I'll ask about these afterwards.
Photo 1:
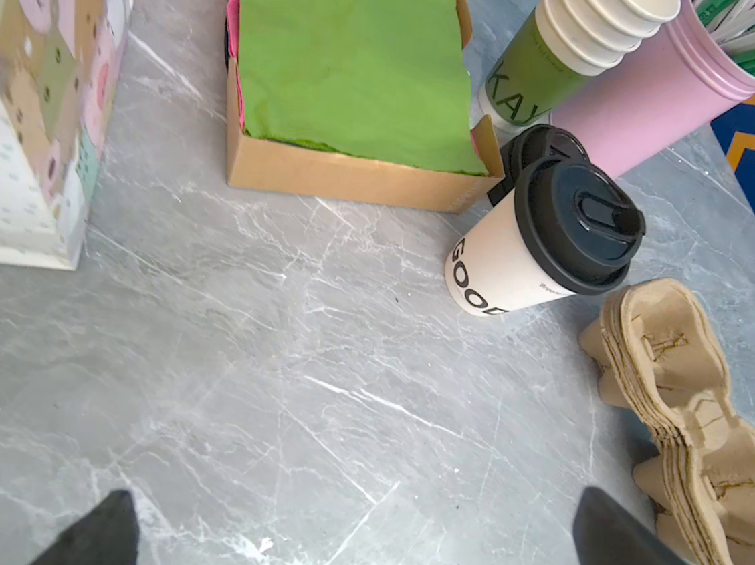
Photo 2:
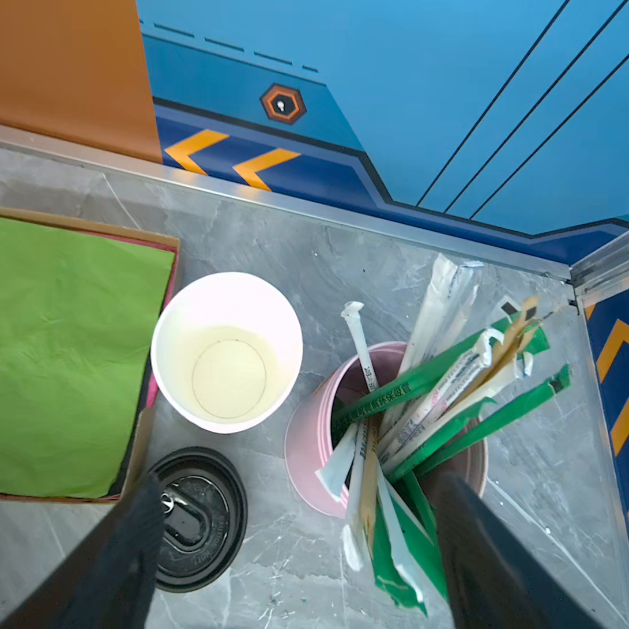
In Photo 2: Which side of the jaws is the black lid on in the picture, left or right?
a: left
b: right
a
